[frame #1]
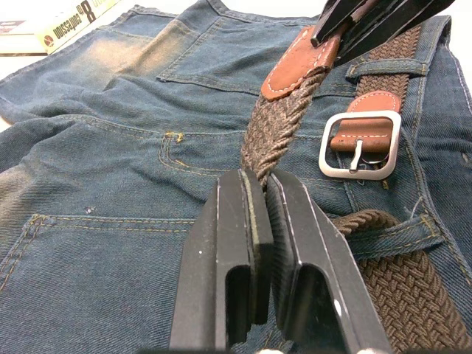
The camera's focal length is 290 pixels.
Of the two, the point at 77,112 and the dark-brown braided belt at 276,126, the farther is the point at 77,112.
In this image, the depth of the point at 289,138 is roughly 8.9 centimeters.
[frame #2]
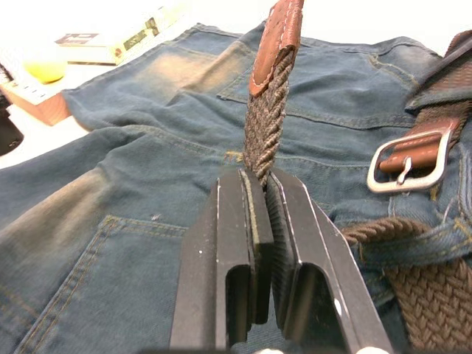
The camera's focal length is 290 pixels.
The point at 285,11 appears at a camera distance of 9.3 centimeters.
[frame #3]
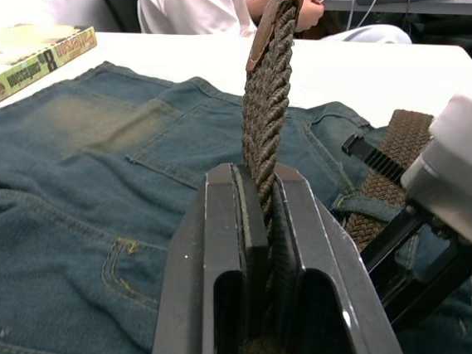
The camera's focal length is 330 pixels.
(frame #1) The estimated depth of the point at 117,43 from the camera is 40.2 centimeters.
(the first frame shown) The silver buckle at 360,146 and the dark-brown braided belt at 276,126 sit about 10.4 centimeters from each other.
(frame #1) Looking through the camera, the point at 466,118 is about 19.1 centimeters away.
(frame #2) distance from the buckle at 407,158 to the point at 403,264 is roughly 7.4 centimeters
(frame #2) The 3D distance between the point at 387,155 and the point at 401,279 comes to 9.4 centimeters.
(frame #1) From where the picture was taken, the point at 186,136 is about 23.2 centimeters away.
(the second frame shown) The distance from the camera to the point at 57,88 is 46.7 centimeters.
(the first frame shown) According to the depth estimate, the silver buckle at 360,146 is 17.8 centimeters from the camera.
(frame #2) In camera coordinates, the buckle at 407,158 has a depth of 18.9 centimeters.
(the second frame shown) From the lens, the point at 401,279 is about 15.1 centimeters away.
